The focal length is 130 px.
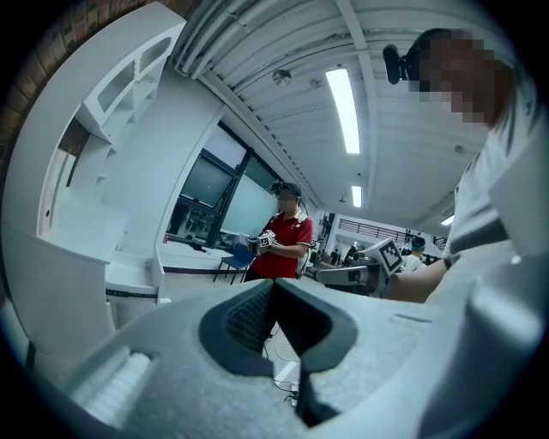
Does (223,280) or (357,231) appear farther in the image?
(357,231)

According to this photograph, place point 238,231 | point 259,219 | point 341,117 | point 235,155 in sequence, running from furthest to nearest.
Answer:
point 259,219
point 238,231
point 235,155
point 341,117

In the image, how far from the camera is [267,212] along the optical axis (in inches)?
132.18

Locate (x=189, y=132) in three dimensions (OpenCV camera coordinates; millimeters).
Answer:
(-1120, -1125, 1350)

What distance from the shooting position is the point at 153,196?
1219 mm

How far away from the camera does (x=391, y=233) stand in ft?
11.374

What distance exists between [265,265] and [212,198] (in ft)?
5.713

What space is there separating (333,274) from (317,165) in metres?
3.018

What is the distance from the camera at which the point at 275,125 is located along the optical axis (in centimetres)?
206.3

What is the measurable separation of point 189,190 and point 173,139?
83.1cm

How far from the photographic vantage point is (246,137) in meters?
2.237

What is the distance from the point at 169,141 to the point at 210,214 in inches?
54.87

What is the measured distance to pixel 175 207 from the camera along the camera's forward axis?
174.9cm

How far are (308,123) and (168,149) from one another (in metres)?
2.037

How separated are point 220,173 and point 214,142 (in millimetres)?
552

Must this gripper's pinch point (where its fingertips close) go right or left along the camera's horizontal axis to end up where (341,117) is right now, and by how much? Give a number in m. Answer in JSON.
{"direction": "right", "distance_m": 0.741}

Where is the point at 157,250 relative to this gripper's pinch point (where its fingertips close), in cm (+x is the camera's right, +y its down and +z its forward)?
(-74.6, 16.0, 53.4)

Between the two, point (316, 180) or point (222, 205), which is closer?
point (222, 205)

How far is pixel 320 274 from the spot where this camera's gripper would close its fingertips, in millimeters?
155

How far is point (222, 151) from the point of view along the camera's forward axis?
6.879 ft

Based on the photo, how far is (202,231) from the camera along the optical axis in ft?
7.277

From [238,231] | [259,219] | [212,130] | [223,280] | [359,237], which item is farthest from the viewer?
[359,237]

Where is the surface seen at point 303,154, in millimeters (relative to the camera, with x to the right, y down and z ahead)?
(637, -1361, 2615)

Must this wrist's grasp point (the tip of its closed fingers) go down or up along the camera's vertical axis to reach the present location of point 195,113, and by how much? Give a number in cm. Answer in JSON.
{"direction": "up", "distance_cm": 146.2}

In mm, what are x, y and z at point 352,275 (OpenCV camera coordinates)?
(149, 110, 209)

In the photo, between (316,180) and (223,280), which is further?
(316,180)

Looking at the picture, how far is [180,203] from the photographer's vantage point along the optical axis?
1799mm
